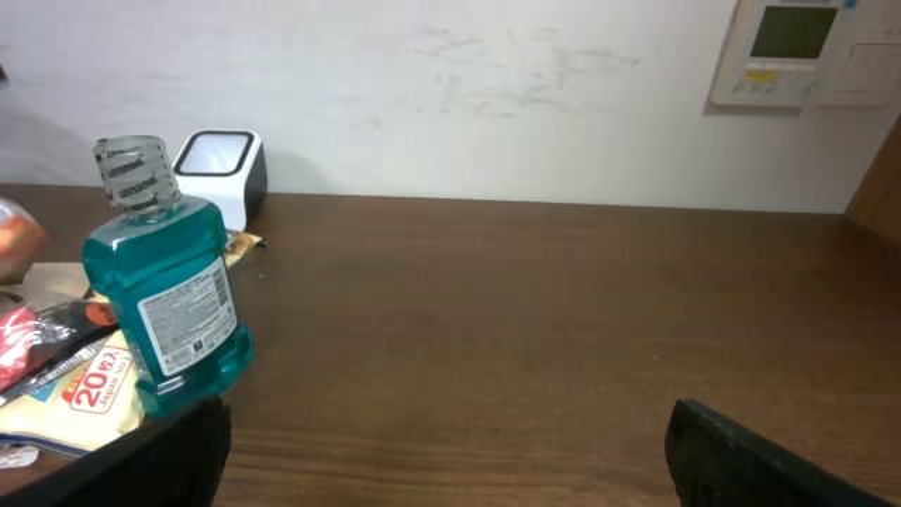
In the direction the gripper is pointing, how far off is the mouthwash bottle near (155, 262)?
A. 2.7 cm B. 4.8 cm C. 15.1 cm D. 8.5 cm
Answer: C
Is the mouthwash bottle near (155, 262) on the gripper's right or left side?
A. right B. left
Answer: B
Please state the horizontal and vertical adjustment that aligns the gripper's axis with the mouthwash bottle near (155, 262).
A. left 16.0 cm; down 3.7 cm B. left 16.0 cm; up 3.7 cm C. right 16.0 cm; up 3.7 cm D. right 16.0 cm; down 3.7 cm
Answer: A
